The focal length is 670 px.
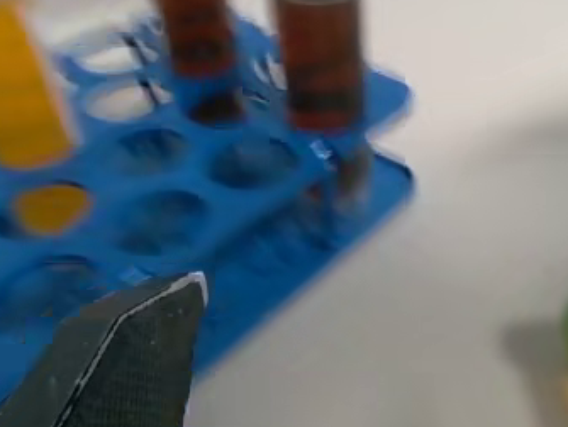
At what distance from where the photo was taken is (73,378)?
0.068m

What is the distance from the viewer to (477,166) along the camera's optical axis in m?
0.267

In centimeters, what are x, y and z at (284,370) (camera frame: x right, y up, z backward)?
(0.0, -4.7, -20.0)

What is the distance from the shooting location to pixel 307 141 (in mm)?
215

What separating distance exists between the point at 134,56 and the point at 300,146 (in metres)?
0.101

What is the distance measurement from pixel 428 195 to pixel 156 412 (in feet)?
0.628

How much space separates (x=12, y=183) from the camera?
217 millimetres

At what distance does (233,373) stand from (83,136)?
9.4 cm

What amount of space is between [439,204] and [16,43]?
0.150m

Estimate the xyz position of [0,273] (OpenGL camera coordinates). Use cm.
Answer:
(-7.2, -1.6, -18.2)

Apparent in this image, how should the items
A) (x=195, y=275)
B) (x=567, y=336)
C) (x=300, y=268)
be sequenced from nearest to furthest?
(x=195, y=275)
(x=567, y=336)
(x=300, y=268)

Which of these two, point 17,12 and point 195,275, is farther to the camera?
point 17,12

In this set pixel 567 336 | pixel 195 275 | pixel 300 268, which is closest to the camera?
pixel 195 275

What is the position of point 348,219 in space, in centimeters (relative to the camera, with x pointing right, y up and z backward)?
(2.3, -0.2, -24.0)

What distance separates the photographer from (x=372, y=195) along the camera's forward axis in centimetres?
25.2

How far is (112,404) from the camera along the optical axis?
0.072m

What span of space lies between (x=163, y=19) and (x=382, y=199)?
0.102 metres

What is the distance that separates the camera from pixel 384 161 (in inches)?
10.58

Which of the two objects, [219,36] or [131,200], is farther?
[219,36]

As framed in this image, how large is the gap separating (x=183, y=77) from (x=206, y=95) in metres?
0.015

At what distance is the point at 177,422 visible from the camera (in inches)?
3.57

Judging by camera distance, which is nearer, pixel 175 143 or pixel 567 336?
pixel 567 336

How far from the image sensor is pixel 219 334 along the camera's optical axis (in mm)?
207
